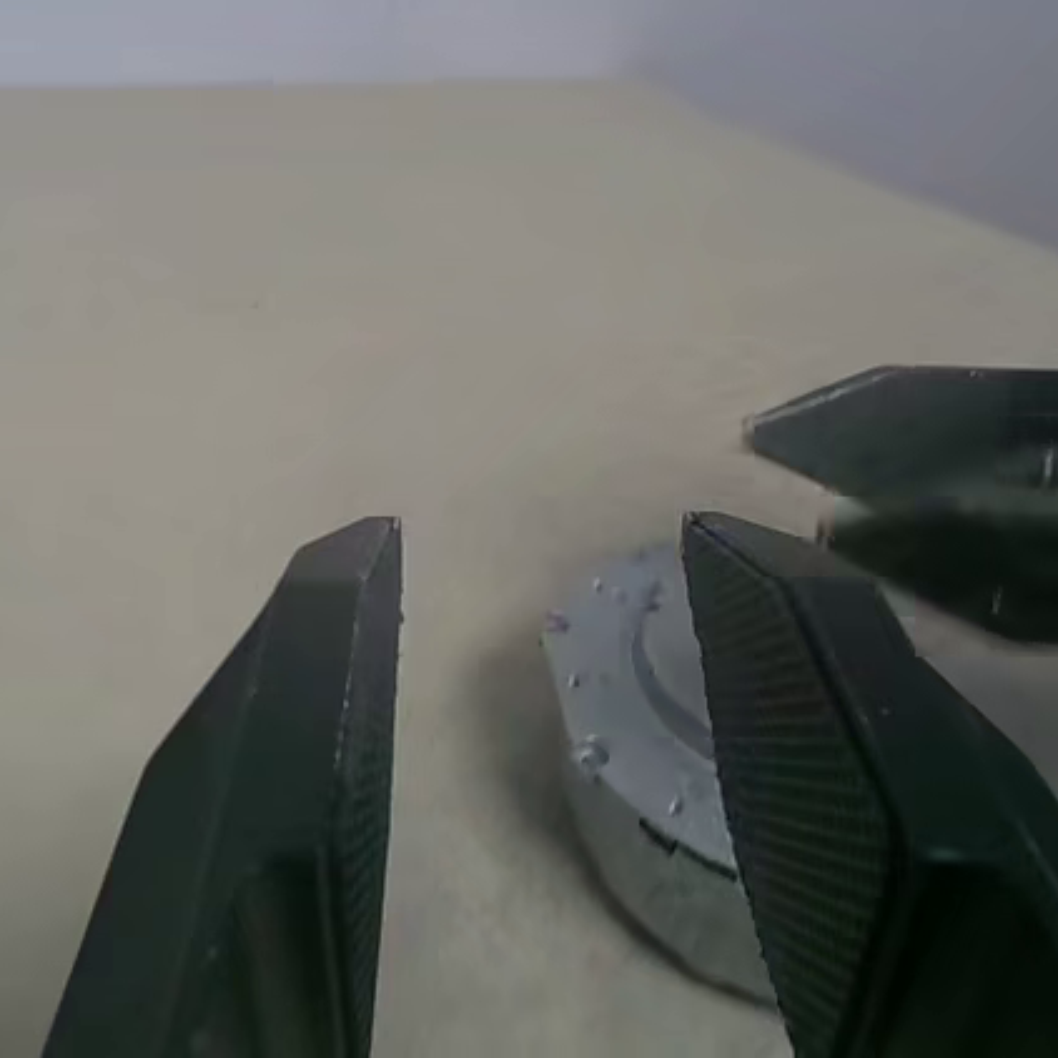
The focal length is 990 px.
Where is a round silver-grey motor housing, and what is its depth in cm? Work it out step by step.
Location: (620, 643)
Endpoints: (600, 569), (686, 969)
Size in the image = sqrt((686 - 600)^2 + (969 - 569)^2) = 409 px
Real size: about 7.5 cm
Depth = focal length * real size / size in the image = 990 * 7.5 / 409 = 18.2 cm
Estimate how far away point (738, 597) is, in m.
0.09
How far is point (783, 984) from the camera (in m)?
0.08
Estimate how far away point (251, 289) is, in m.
0.38
